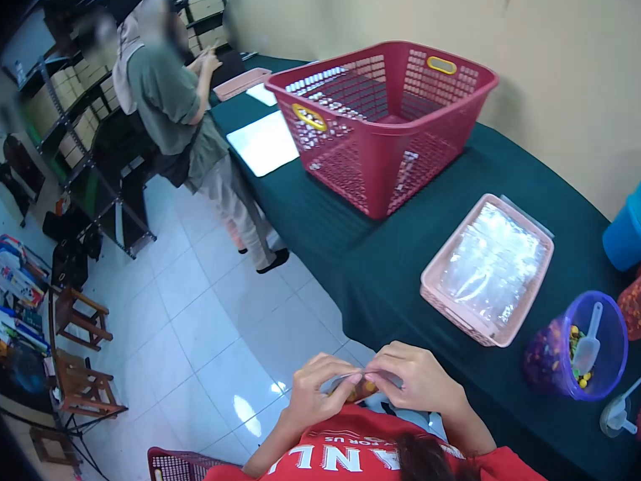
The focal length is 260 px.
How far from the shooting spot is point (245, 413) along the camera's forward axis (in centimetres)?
112.2

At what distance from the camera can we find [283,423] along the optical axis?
0.26m

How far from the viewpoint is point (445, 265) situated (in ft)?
1.69

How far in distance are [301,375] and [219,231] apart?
1.61m

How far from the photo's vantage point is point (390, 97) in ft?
2.69

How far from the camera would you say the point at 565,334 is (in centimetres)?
25.2

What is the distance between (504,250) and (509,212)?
114 millimetres

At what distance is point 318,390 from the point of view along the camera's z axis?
25.5 centimetres

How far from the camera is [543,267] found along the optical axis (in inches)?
16.47

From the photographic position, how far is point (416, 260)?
1.783 feet

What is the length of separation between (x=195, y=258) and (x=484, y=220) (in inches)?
65.88

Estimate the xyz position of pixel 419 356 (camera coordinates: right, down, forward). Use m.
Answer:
(0.102, 0.124, 0.240)

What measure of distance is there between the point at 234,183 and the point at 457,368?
3.196 feet

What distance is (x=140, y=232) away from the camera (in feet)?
5.61

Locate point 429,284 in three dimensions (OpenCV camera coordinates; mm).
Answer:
(233, 96, 514)

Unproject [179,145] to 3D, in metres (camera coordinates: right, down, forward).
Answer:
(-0.464, -0.297, 0.703)
